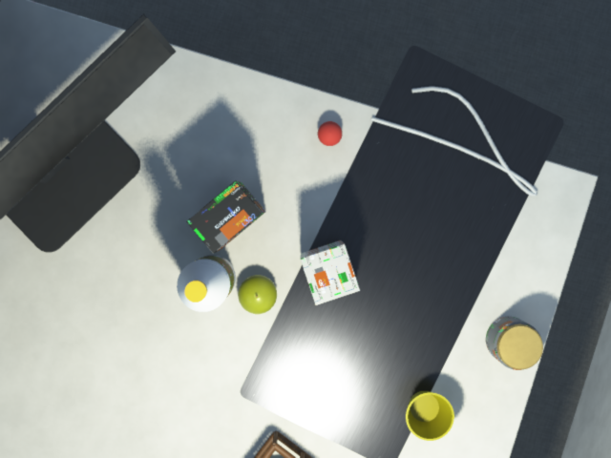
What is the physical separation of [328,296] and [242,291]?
187 millimetres

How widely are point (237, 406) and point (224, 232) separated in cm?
34.1

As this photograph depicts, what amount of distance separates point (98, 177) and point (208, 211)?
262 millimetres

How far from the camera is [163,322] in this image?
6.458ft

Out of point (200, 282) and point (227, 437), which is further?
point (227, 437)

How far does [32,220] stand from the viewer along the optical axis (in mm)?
1955

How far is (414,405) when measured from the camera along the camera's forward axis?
1967 millimetres

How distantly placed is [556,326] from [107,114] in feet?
3.898

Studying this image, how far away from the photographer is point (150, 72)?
1812 mm

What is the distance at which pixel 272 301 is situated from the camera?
1922 mm

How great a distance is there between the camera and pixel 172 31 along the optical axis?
257.1 cm

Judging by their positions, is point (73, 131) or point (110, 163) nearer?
point (73, 131)

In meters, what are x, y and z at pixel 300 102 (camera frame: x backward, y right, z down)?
(-1.961, -0.008, -0.204)

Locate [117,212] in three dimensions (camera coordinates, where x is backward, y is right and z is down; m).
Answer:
(-1.964, -0.303, -0.027)

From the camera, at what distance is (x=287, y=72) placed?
257.3 cm

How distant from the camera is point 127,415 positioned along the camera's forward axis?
1972mm

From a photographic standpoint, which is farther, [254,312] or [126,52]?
[254,312]
